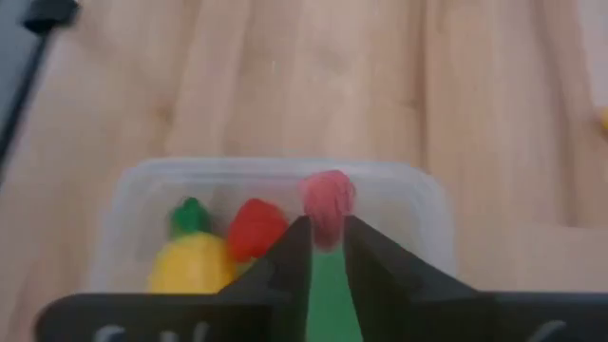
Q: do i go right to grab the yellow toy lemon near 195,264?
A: No.
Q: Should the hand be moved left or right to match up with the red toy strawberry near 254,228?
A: Left.
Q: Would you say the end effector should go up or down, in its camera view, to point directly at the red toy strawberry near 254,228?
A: Down.
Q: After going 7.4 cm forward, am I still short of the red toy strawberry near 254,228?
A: No.
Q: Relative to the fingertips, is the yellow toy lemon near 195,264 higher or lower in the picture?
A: Lower.
